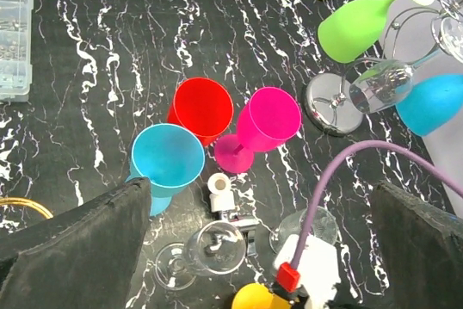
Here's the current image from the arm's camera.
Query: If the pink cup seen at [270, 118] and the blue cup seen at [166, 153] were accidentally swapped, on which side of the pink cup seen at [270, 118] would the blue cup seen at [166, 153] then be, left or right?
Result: right
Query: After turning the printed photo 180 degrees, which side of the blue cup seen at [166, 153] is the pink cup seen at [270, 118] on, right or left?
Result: left
